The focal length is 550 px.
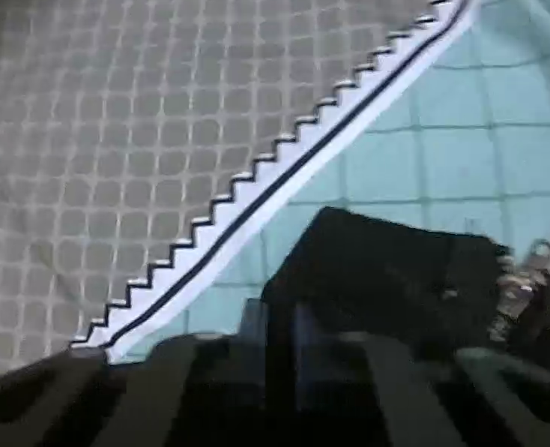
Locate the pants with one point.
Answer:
[395, 276]

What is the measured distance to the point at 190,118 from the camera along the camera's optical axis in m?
0.147

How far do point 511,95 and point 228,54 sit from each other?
79mm

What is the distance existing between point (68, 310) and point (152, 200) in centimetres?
3.5

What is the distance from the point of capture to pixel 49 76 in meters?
0.161

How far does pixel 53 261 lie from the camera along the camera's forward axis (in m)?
0.136

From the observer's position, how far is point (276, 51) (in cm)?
15.2

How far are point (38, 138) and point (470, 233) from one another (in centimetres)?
12.1

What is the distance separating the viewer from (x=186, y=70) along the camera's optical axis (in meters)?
0.154

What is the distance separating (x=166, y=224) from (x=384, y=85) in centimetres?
6.7

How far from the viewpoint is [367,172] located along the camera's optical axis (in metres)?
0.133

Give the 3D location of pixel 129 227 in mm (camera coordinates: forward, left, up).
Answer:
(137, 36, -1)

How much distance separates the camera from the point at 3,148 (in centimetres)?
15.4

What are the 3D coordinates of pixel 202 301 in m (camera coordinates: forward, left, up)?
(0.126, 0.016, -0.018)

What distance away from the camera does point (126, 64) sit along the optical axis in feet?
0.518
